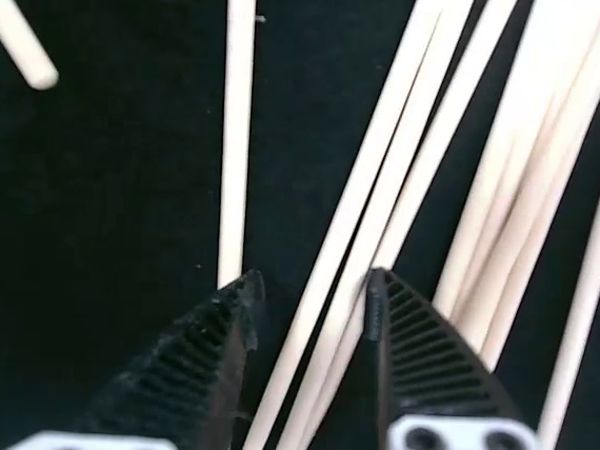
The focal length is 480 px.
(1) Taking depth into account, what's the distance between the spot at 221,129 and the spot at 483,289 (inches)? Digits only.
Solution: 3.3
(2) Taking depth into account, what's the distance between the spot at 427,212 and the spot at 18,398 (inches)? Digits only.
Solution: 5.2
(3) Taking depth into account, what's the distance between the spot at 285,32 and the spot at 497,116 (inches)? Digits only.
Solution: 2.2
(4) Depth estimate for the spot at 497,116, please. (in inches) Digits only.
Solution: 4.8
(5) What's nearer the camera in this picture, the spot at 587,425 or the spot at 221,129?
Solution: spot at 221,129
